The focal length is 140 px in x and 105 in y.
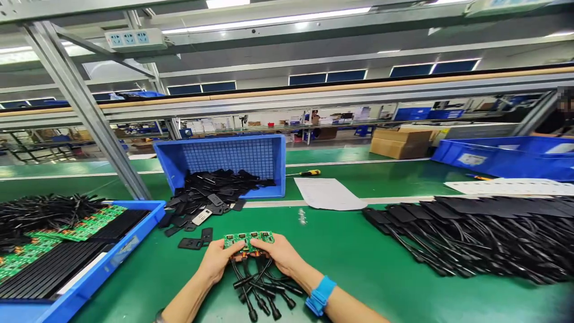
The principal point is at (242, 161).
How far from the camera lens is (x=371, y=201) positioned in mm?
512

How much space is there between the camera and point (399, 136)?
92.6cm

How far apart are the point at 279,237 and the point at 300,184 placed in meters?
0.413

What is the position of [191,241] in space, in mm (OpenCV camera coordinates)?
(-151, 313, 421)

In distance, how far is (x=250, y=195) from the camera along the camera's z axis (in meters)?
0.615

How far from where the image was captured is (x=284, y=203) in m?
0.574

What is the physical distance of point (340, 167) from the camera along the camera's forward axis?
3.442ft

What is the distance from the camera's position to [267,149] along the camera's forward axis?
0.681 metres

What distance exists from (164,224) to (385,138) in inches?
57.29

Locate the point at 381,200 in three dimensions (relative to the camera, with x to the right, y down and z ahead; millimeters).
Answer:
(495, 183, 507)

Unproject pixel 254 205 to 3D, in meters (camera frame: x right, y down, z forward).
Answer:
(0.047, 0.237, 0.581)

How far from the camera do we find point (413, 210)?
0.432 m

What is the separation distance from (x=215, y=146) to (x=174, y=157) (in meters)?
0.192

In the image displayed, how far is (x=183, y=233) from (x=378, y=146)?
1405 mm

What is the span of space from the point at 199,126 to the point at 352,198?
3.871 meters

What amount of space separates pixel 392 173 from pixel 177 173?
1.423m

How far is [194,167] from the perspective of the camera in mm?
741

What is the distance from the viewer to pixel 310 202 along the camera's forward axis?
0.544 meters
